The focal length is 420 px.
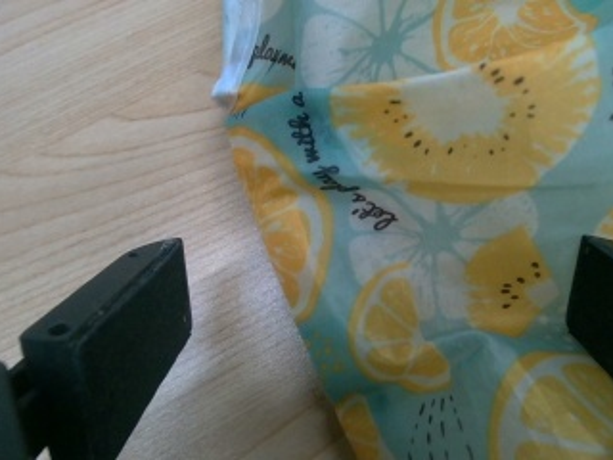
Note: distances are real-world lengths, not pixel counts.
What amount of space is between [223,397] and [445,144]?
0.088 m

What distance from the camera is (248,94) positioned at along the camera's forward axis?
106 mm

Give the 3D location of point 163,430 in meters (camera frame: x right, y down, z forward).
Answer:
(-0.037, 0.052, 0.111)

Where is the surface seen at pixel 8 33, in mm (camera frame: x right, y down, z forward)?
(-97, -64, 142)

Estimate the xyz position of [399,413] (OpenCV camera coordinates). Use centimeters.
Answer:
(2.0, 3.9, 8.8)

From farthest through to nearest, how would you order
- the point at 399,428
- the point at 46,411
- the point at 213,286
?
the point at 213,286 → the point at 399,428 → the point at 46,411

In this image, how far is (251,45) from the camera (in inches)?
4.81

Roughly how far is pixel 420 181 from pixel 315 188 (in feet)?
0.090

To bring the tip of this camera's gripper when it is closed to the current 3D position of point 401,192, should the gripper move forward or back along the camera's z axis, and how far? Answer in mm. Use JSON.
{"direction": "back", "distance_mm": 20}

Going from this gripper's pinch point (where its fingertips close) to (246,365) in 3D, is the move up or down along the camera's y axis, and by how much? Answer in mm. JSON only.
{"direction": "down", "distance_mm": 29}

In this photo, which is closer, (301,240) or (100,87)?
(301,240)

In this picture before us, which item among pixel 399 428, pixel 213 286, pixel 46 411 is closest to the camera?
pixel 46 411

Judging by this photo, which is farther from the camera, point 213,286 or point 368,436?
point 213,286

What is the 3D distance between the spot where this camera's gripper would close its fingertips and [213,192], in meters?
0.050

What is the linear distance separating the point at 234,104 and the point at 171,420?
0.090 meters

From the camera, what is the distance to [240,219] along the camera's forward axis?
0.404 feet

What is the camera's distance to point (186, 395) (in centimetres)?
11.3

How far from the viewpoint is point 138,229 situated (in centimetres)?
12.4

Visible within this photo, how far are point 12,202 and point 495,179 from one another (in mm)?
137

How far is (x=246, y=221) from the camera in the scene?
4.84 inches

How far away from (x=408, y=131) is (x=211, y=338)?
0.077 meters

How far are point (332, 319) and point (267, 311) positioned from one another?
0.103ft

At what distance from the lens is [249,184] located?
0.100 metres

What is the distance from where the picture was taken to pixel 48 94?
136mm

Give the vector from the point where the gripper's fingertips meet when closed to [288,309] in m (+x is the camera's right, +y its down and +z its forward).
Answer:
(-0.022, 0.015, 0.004)

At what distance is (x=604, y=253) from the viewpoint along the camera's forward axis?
3.08 inches
